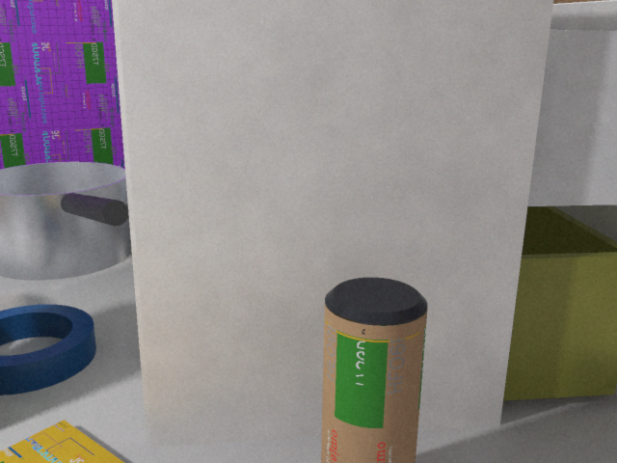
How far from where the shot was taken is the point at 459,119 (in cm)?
36.9

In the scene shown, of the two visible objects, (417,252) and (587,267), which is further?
(587,267)

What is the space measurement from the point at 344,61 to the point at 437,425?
25.4cm

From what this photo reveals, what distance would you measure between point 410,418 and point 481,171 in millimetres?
154

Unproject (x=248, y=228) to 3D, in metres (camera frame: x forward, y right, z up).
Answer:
(0.375, -0.036, 0.002)

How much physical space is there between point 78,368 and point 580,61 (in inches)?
16.75

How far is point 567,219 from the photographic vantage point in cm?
50.9

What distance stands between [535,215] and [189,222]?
0.335 m

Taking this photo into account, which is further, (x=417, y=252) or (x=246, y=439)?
(x=246, y=439)

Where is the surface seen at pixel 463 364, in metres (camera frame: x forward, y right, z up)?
(0.422, 0.104, -0.089)

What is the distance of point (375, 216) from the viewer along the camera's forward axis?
0.382 m

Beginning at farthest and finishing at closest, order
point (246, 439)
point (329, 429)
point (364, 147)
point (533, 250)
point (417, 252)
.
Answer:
point (533, 250)
point (246, 439)
point (417, 252)
point (364, 147)
point (329, 429)

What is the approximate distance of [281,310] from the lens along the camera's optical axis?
1.294 ft

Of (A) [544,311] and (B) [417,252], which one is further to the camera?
(A) [544,311]

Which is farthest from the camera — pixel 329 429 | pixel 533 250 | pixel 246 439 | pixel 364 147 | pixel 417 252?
pixel 533 250

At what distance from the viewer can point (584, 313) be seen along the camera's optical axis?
1.443 feet

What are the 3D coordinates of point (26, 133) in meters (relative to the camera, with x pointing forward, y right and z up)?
(1.134, -0.509, 0.177)

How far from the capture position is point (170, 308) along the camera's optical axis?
0.385 meters

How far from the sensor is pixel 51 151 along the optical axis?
1.164m

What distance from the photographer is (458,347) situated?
41.8 cm

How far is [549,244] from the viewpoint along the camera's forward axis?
1.767ft

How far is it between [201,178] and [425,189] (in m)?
0.134

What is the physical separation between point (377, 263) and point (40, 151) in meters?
0.946
